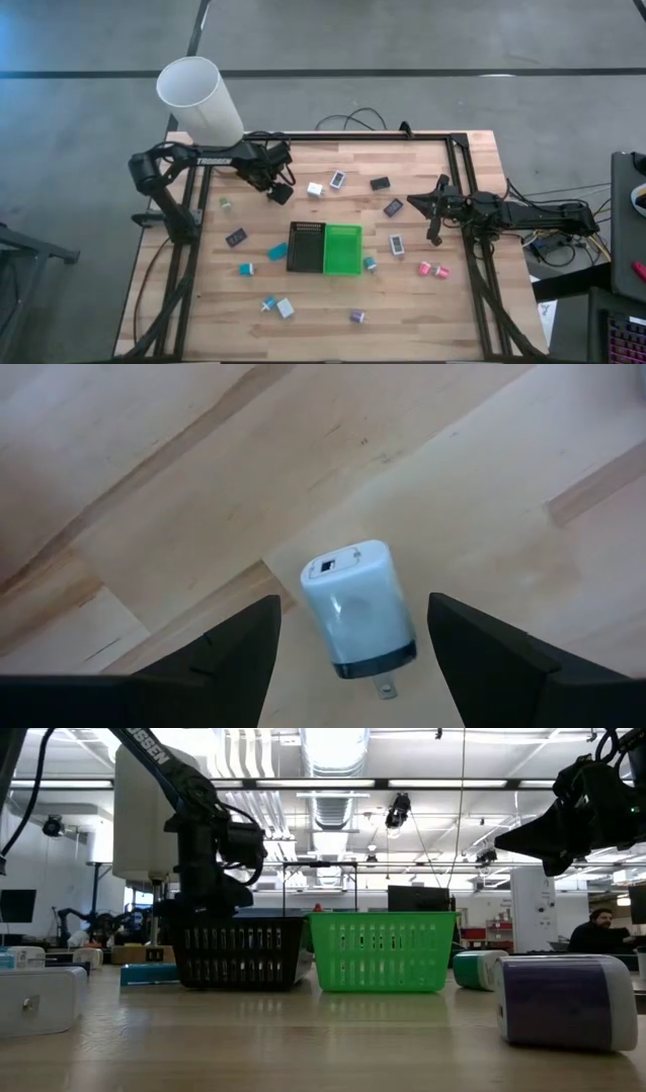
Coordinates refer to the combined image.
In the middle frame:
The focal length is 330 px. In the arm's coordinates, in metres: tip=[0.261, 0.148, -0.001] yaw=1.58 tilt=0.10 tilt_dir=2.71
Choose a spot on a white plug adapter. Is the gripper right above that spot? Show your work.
White plug adapter: at (361, 610)
Going straight down, the gripper lands at: (355, 606)
Error right in the image: about 0.000 m
Error up in the image: about 0.006 m
Image right, in the arm's axes = (cos(yaw), sin(yaw)) = (cos(1.58), sin(1.58)) = (-0.009, 1.000)
Image up, in the arm's axes = (-sin(yaw), cos(yaw)) = (-1.000, -0.009)
Move = error right * image right + error up * image up = 0.000 * (-0.009, 1.000) + 0.006 * (-1.000, -0.009) = (-0.006, 0.000) m
New position = tip + move = (0.261, 0.148) + (-0.006, 0.000) = (0.255, 0.148) m
Distance to move = sqrt((-0.006)^2 + 0.000^2) = 0.006 m
Lined up (within 0.02 m)? 0.006 < 0.02, so yes
